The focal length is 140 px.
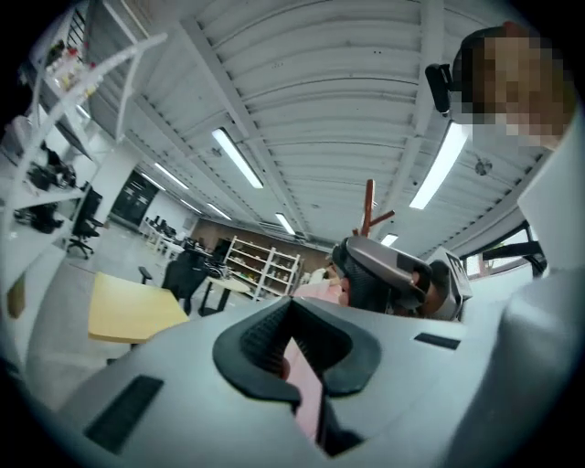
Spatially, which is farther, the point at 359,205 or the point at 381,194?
the point at 359,205

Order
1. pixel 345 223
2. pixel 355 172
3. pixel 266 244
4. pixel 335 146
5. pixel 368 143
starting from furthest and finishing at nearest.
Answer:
1. pixel 266 244
2. pixel 345 223
3. pixel 355 172
4. pixel 335 146
5. pixel 368 143

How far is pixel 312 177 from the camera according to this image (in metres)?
2.27

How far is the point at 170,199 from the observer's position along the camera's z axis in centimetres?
416.6

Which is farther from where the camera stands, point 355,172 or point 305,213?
point 305,213

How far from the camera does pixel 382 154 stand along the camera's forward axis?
4.534 feet

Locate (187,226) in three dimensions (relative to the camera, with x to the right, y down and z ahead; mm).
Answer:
(-4324, -252, 4983)

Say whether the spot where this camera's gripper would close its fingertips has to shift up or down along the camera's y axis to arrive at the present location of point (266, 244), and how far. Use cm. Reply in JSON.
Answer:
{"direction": "down", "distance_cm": 38.1}

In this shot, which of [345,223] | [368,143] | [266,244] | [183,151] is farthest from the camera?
[266,244]

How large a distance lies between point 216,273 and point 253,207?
2.71 metres

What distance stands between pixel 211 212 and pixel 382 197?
18.026ft

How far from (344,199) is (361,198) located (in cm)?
33.1

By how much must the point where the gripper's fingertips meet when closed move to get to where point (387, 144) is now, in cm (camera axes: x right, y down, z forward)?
(106.5, -104.4, 112.7)

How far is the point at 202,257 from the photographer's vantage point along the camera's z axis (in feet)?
3.90

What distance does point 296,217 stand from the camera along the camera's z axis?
359.4 centimetres

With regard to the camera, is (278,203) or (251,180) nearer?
(251,180)

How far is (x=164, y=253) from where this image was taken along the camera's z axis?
3.52m

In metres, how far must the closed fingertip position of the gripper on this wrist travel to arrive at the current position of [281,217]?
3.28

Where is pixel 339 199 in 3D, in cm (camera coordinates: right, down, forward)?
(92.2, -63.4, 258.1)

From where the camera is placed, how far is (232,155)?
1.78 meters

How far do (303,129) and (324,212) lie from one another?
2044mm

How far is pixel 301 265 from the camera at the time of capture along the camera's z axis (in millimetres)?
4307

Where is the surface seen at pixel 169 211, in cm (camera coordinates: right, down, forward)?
(-461.8, -78.2, 421.6)

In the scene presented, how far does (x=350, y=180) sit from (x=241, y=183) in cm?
243.2

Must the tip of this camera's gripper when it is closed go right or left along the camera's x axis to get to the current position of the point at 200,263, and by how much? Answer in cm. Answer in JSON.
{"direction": "left", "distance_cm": 88.0}

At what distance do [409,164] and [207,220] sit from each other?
259.96 inches

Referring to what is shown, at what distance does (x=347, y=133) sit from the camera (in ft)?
4.35
